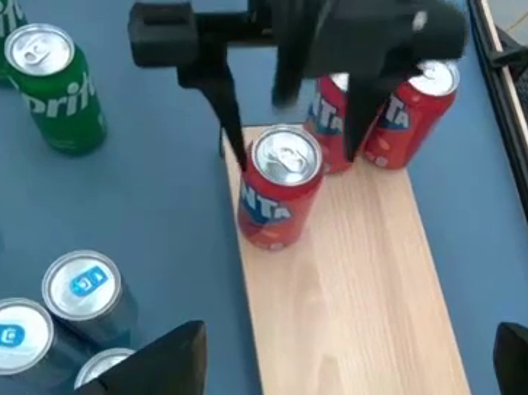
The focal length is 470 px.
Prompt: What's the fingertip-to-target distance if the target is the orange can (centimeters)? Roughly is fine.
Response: 26 centimeters

